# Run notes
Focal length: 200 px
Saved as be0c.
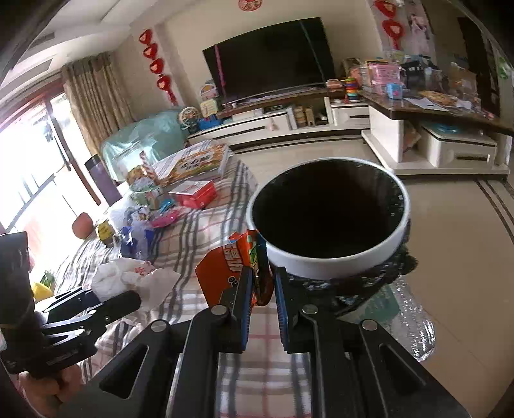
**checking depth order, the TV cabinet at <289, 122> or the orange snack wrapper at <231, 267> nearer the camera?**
The orange snack wrapper, I think.

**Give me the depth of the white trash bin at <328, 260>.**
About 15.7 centimetres from the camera.

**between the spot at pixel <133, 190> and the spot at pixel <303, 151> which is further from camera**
The spot at pixel <303, 151> is further.

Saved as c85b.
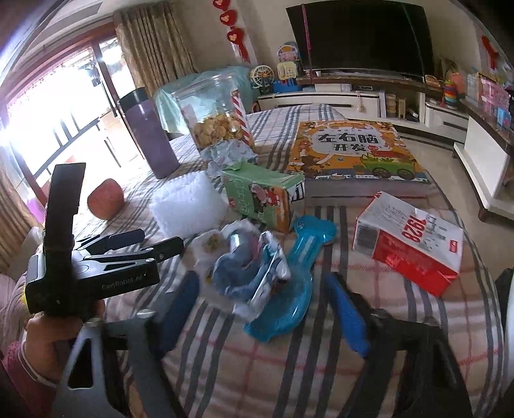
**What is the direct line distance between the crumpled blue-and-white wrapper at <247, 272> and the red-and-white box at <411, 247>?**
Close to 10.4 centimetres.

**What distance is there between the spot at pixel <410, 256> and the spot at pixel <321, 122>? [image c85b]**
About 26.2 centimetres.

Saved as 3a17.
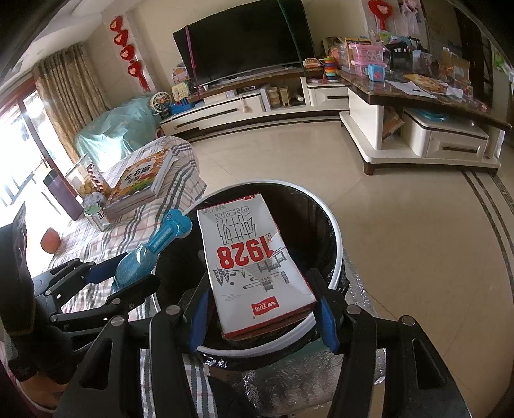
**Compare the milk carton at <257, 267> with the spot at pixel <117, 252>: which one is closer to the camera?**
The milk carton at <257, 267>, I think.

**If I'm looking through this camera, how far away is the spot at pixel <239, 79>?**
The depth is 145.6 centimetres.

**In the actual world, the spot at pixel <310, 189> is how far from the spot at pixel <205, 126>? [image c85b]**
I'd say 18.1 centimetres.

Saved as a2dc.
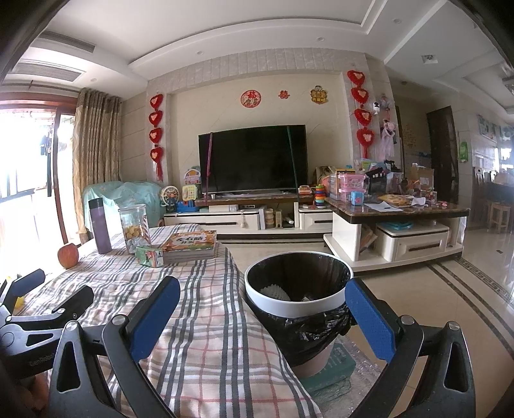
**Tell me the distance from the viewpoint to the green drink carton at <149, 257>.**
The depth is 44.8 centimetres.

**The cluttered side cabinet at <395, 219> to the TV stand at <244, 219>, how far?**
143.0 centimetres or so.

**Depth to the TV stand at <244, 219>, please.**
Approximately 204.2 centimetres.

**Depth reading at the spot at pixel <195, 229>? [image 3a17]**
It's 25.3 centimetres away.

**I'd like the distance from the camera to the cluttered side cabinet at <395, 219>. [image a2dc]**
Roughly 102.6 centimetres from the viewpoint.

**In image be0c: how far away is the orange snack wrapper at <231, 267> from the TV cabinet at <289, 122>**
About 181.2 centimetres.

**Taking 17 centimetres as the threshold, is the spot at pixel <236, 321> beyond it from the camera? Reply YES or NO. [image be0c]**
NO

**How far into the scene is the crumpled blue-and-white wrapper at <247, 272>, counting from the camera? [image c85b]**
The depth is 11.0 centimetres.

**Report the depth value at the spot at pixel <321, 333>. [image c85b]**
Estimated at 11.0 centimetres.

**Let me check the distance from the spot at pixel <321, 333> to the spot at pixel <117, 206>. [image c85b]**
Straight line: 42.2 centimetres.

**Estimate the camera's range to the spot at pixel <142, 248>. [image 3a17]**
Around 15.9 centimetres.

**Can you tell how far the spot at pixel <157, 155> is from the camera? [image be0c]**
Looks like 170.1 centimetres.

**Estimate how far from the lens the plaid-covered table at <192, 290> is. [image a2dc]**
34.4 centimetres.

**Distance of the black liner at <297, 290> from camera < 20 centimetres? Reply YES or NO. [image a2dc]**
NO

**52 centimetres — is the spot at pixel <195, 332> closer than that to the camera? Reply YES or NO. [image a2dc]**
YES

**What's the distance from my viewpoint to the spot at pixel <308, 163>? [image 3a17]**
114.1 centimetres.

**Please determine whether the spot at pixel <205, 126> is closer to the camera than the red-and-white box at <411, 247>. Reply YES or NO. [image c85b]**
NO

